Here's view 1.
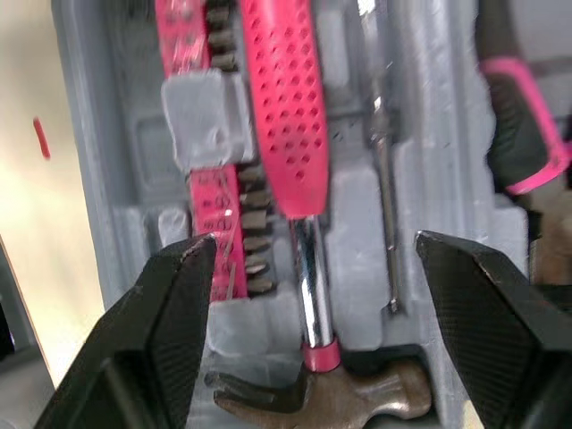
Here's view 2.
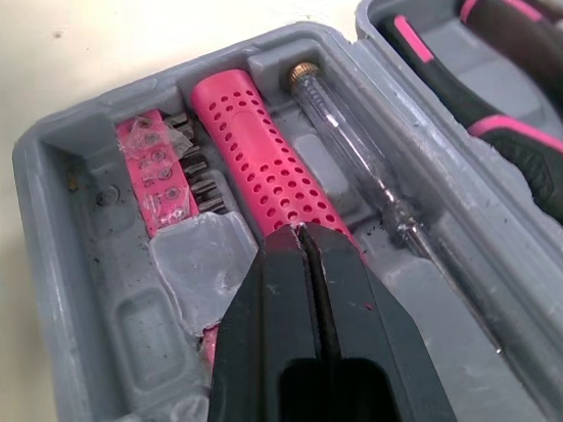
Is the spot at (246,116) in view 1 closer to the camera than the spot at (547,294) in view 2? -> nope
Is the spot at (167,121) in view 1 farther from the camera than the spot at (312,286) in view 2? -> yep
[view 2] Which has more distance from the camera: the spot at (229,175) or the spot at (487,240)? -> the spot at (229,175)
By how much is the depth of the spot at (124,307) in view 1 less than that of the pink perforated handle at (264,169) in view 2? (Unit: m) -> 0.055 m
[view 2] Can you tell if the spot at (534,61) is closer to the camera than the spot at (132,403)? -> nope
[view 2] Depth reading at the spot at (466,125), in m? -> 0.120 m
